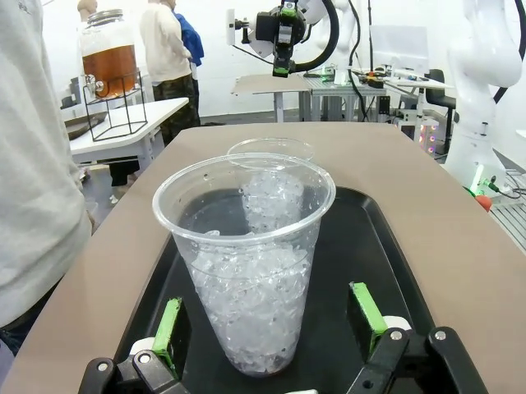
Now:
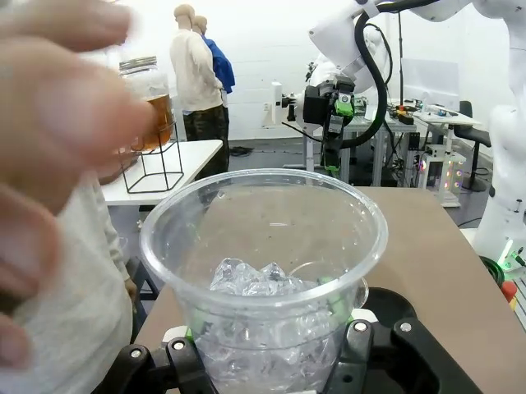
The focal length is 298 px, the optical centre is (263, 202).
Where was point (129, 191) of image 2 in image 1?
[94, 140]
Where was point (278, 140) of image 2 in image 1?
[250, 115]
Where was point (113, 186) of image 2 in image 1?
[80, 139]
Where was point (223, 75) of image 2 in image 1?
[192, 48]
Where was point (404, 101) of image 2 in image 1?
[375, 69]
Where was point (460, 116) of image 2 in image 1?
[431, 81]
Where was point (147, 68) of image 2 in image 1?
[113, 19]
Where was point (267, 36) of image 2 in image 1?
[237, 12]
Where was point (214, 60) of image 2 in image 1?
[183, 32]
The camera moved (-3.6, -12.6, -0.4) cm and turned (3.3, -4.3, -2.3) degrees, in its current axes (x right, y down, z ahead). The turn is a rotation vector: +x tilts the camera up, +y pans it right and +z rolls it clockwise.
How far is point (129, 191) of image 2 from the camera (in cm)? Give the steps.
In image 1: (94, 140)
Lens distortion: too large to triangulate
Depth by eye ≈ 82.9 cm
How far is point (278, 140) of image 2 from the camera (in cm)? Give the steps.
In image 1: (250, 115)
Lens distortion: small
Corrected for the turn = (250, 115) rotated by (-3.3, 4.3, 2.3) degrees = (276, 133)
Disparity in y = 133 − 140 = -7 px, too small to triangulate
Depth by eye ≈ 419.5 cm
